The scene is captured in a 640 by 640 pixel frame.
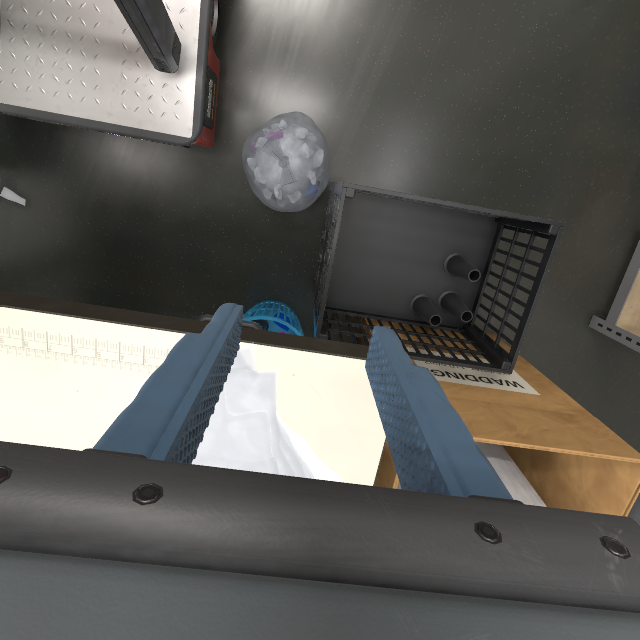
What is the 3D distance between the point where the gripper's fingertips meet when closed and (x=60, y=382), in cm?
37.9

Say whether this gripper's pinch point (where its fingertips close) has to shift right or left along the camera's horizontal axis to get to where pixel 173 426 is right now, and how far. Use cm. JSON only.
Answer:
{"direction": "left", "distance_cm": 3.0}

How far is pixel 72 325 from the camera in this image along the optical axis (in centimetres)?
43.2

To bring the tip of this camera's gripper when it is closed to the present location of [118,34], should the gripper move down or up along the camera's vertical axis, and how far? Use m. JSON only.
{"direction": "up", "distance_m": 0.591}

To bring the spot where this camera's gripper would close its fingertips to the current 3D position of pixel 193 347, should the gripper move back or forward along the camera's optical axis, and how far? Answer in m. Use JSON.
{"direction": "back", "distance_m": 0.063}

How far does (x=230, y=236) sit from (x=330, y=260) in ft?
1.723

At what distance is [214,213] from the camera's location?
44.54 inches

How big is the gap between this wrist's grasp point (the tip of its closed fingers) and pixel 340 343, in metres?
0.278

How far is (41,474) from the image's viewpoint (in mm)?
67

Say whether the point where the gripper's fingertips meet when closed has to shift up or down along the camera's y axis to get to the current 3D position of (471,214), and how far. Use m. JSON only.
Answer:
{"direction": "up", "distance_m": 0.248}

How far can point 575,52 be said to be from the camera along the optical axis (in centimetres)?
102.8

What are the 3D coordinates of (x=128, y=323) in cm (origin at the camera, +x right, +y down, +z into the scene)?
(-20.5, 0.4, 43.4)

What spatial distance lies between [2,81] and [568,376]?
169.9 centimetres

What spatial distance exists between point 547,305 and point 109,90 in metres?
1.287

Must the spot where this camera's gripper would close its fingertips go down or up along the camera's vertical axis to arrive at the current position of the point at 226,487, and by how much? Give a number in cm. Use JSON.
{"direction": "down", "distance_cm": 2.0}

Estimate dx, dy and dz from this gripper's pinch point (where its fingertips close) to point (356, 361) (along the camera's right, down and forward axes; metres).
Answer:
(0.048, 0.038, 0.247)

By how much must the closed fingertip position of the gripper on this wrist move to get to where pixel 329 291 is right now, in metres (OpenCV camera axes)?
(0.030, -0.077, 0.764)

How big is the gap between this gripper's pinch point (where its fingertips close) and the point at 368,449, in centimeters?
33.0

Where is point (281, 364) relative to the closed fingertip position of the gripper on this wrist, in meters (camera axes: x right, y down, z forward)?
(-0.036, 0.041, 0.246)

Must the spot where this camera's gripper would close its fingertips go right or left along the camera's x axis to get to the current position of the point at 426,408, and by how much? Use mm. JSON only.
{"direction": "right", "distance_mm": 42}
